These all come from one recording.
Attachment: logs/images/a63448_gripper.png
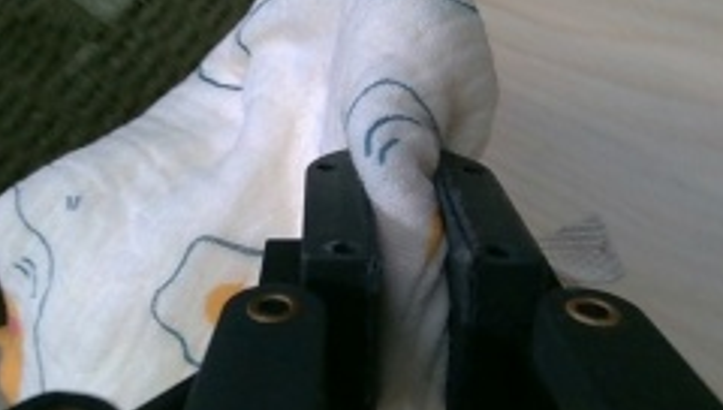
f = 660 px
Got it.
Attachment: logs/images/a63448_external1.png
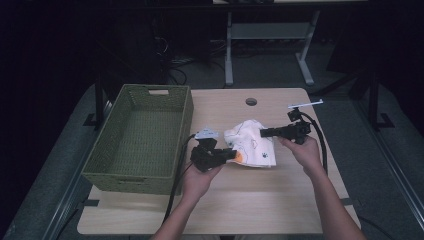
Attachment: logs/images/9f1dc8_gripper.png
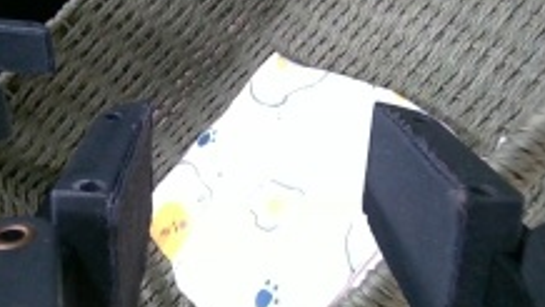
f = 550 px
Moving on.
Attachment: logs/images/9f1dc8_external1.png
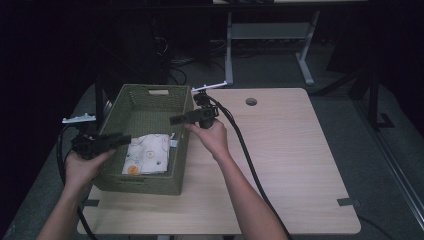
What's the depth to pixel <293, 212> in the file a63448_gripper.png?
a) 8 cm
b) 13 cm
b)
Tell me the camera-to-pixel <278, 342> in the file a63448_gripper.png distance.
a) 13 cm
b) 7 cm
b)
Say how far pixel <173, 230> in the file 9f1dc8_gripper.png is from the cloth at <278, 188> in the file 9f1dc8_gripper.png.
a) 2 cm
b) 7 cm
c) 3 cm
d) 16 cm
b)
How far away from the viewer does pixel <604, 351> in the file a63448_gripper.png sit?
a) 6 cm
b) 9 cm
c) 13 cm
a)
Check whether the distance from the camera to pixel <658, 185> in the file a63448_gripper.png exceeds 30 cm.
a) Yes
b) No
b)
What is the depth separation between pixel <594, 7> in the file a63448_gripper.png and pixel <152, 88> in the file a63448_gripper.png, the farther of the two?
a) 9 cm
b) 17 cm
a)
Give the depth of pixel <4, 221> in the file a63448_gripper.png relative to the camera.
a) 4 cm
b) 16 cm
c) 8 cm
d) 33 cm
b)
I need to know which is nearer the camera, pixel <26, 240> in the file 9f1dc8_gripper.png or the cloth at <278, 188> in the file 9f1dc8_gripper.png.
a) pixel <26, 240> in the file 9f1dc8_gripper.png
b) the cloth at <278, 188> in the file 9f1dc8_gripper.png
a)
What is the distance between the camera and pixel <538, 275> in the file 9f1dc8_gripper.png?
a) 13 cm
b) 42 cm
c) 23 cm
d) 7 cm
d)
